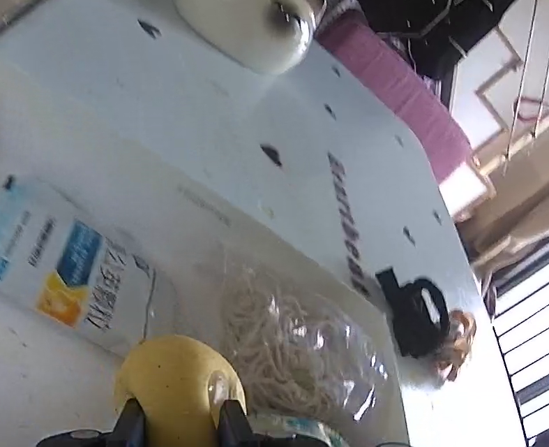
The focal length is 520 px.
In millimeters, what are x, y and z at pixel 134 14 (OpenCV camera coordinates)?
(-129, -210, 472)

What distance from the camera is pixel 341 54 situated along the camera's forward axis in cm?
176.3

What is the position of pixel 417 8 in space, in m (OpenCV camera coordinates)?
(0.545, -0.791, 1.758)

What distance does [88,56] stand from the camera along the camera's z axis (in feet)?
1.186

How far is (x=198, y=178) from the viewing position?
0.363m

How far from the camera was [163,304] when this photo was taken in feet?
0.788

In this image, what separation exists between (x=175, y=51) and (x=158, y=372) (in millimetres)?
412

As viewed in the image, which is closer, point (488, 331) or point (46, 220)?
point (46, 220)

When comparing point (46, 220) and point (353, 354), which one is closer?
point (46, 220)

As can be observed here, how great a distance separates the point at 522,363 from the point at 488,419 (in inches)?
96.58

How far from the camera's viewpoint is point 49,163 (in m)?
0.234

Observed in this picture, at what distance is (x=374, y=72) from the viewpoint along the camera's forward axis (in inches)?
70.93

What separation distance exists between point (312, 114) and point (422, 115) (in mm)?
1376

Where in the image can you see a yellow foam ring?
(179, 411)

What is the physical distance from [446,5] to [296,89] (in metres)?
1.380

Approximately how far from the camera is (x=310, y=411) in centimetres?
25.0

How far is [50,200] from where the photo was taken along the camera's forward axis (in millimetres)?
228

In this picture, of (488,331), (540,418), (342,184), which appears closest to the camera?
(342,184)
